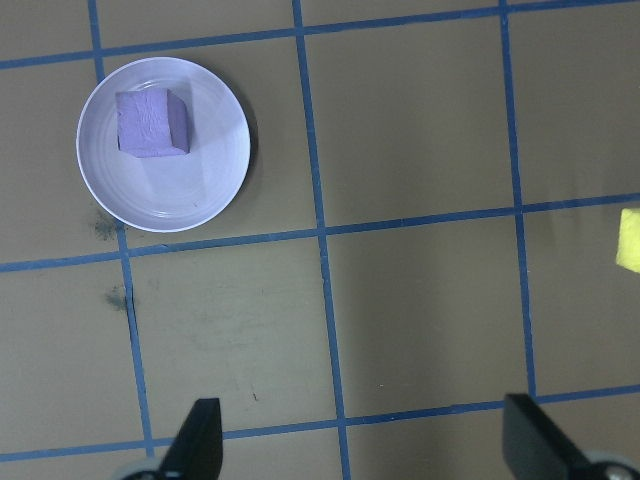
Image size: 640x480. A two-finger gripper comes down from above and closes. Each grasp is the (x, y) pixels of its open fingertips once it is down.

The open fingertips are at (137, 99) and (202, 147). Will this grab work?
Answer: No

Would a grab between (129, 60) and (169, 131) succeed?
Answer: No

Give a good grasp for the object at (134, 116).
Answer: [[149, 87], [153, 162]]

